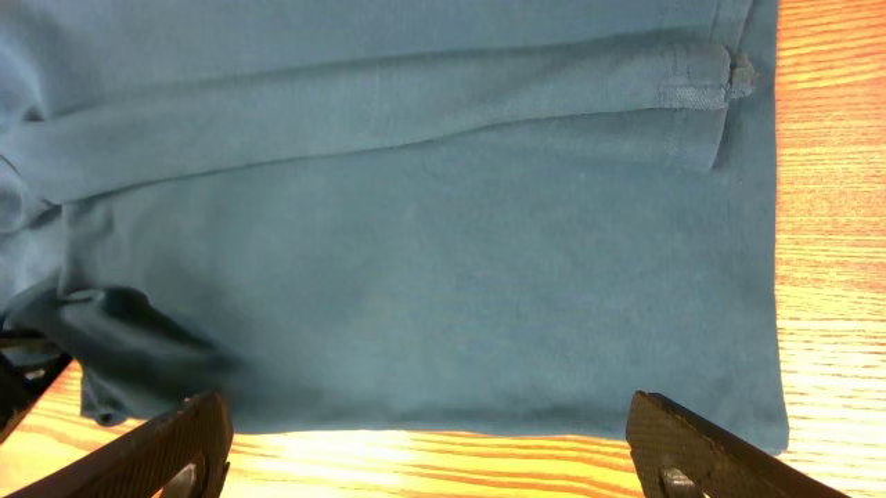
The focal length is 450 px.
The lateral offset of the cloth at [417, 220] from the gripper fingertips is 1.5 centimetres left.
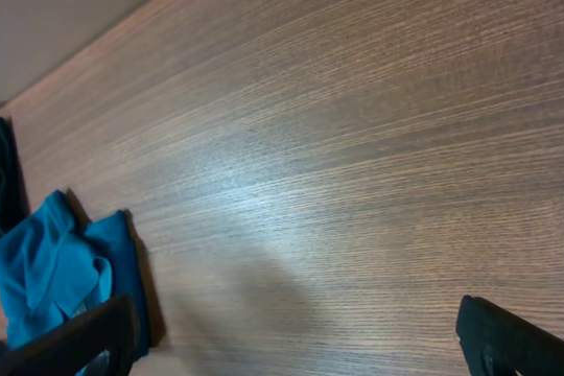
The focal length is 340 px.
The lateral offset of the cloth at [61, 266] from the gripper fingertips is 29.9 centimetres left.
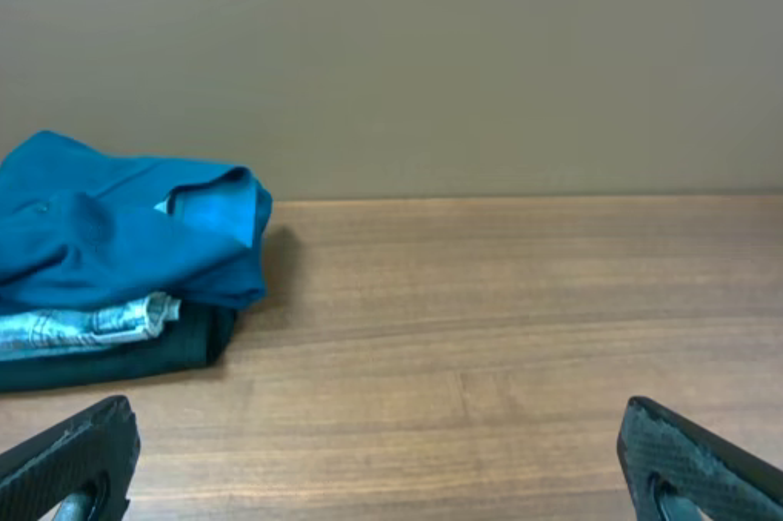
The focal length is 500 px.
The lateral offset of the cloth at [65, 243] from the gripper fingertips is 23.6 centimetres left.
